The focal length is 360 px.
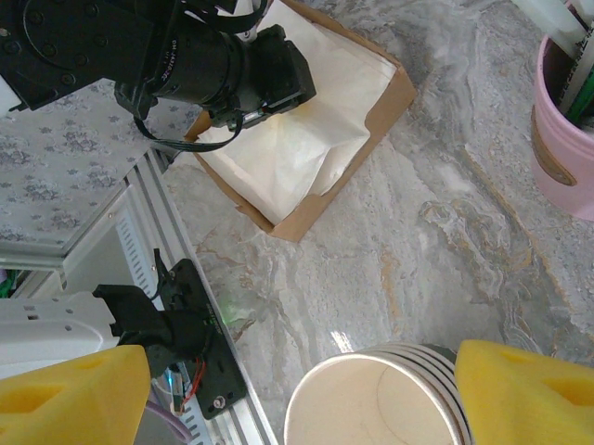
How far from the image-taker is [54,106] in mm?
466

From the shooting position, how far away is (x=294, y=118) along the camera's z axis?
40.6 cm

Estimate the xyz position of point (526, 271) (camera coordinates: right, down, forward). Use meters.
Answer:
(0.189, 0.040, 0.298)

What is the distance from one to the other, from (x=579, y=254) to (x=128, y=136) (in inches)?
22.88

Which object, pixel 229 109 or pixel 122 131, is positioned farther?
pixel 122 131

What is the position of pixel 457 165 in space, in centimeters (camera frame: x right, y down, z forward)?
(15.0, -5.4, 34.1)

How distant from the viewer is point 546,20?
166 mm

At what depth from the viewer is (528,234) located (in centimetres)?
30.2

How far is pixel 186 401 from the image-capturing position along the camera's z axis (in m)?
0.451

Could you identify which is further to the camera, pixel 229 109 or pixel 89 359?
pixel 229 109

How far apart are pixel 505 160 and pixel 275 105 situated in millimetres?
209

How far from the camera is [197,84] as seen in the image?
243 millimetres

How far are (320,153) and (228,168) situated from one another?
124 millimetres

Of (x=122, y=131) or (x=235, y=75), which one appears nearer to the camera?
(x=235, y=75)

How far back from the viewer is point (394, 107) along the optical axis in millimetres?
357

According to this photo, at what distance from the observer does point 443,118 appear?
1.165 ft

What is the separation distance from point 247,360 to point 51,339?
0.207 meters

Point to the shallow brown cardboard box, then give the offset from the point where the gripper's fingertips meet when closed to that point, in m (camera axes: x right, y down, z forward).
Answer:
[385, 103], offset (0.082, -0.149, 0.249)
